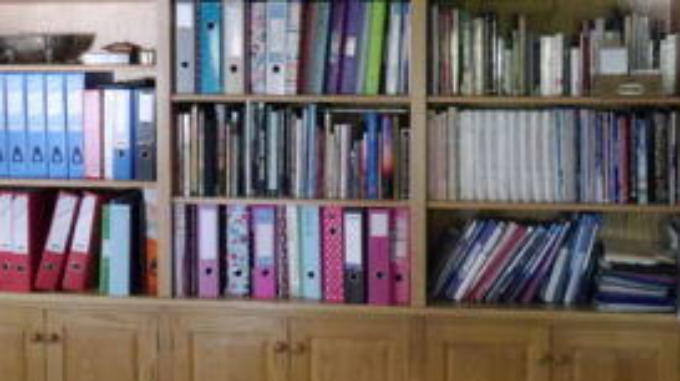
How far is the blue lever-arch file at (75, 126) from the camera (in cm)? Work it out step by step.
Edge pixels: (74, 72), (74, 179)
Physical span ≈ 37.2 cm
Span in pixels = 179 − 72 = 107 px
Focal length ≈ 1000 px
Distance = focal length × physical span / span in pixels = 1000 × 37.2 / 107 = 347.7 cm
